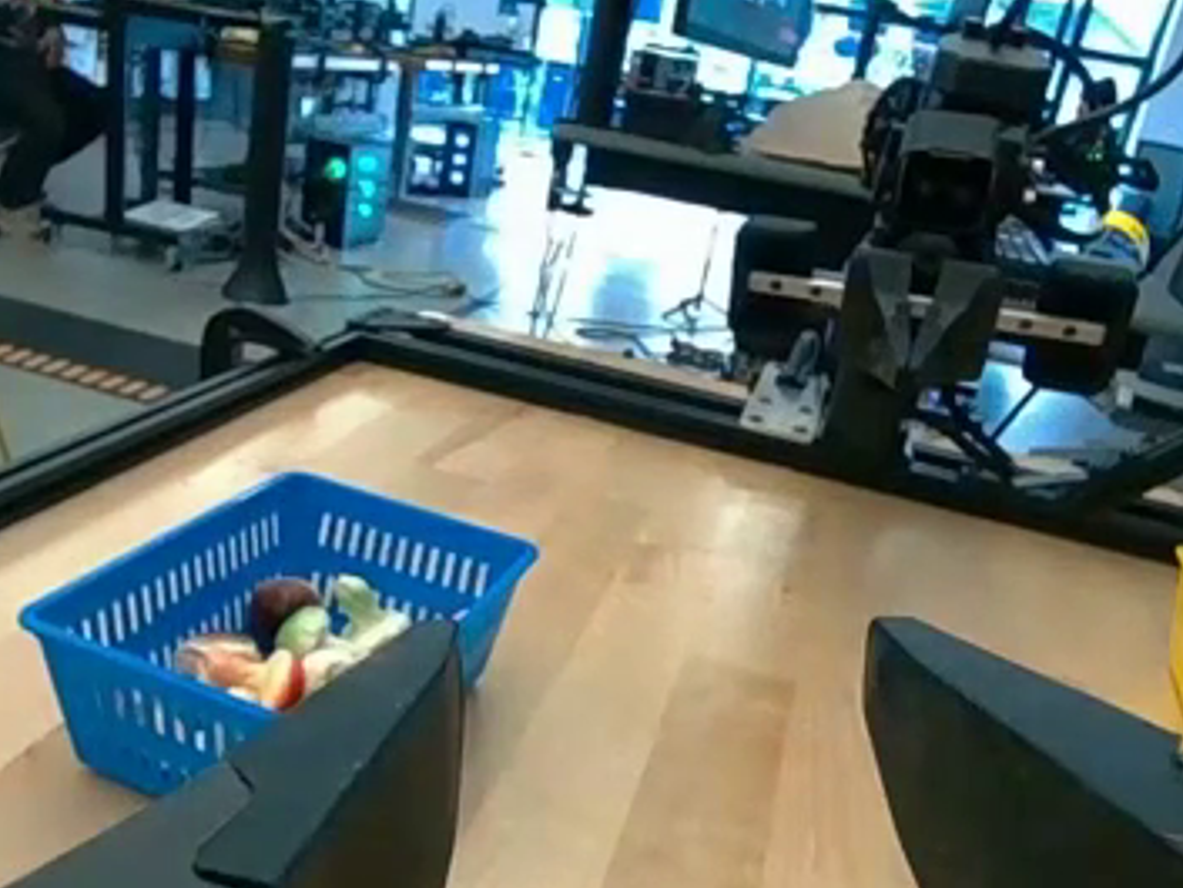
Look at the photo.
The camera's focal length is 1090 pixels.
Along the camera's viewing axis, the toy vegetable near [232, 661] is 36.6cm out.
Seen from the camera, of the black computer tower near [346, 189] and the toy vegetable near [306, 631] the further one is the black computer tower.
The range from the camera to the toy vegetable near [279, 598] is 41.6cm.
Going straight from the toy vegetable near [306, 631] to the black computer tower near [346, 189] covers 425.6cm.
